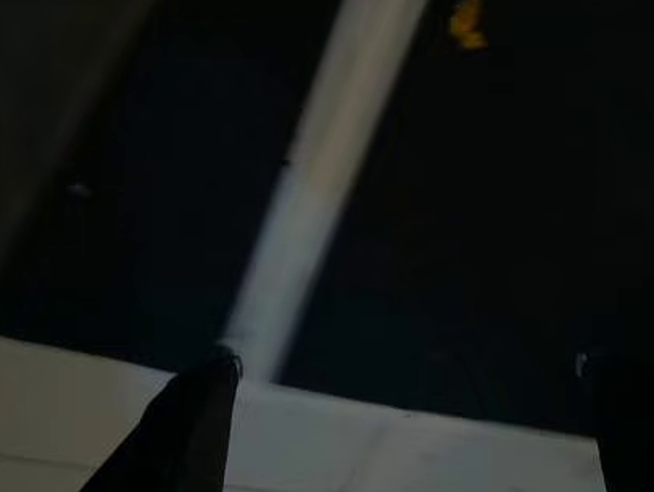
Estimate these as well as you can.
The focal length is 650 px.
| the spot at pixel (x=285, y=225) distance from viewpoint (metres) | 0.678 |
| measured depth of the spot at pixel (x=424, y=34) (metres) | 0.583 |
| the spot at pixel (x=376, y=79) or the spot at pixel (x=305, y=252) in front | spot at pixel (x=376, y=79) |
